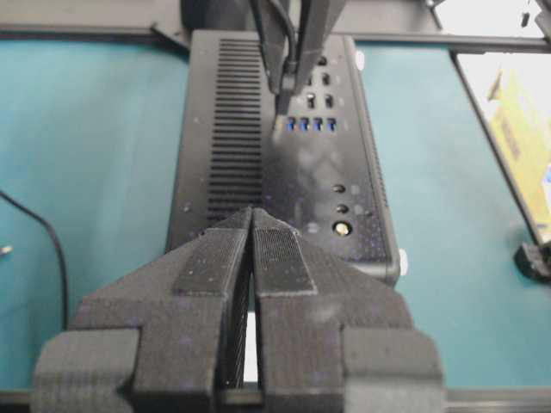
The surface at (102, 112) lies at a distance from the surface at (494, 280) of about 0.454 metres.
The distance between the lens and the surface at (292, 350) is 0.077 metres.
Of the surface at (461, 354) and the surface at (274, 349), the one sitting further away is the surface at (461, 354).
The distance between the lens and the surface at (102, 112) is 0.628 metres.
